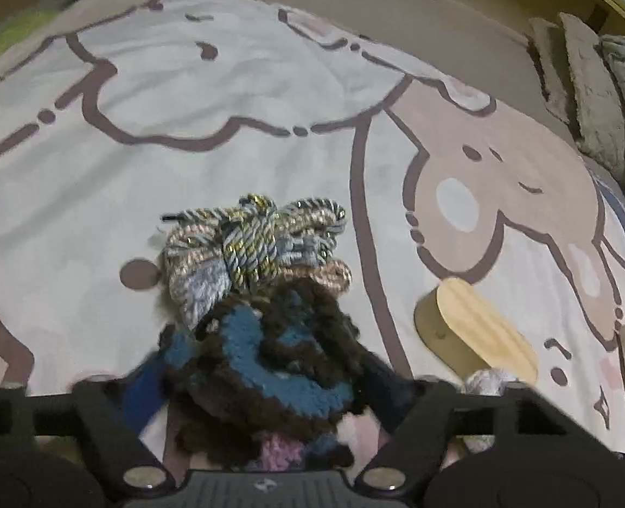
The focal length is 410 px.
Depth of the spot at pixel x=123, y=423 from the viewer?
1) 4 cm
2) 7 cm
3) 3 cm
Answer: 2
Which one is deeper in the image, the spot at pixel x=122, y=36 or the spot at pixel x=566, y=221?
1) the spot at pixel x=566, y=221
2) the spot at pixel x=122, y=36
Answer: 1
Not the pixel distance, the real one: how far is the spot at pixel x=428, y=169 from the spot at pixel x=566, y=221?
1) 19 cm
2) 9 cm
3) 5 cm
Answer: 1
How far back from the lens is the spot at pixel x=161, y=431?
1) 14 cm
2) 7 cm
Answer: 1
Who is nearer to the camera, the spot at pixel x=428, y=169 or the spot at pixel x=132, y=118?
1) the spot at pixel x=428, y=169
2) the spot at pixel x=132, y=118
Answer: 2
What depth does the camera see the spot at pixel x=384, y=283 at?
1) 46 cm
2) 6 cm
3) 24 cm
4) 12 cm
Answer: 3
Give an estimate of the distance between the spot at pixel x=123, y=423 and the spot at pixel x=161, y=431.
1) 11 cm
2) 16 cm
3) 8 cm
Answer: 3
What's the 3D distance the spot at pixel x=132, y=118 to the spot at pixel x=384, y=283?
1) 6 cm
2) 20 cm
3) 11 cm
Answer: 2
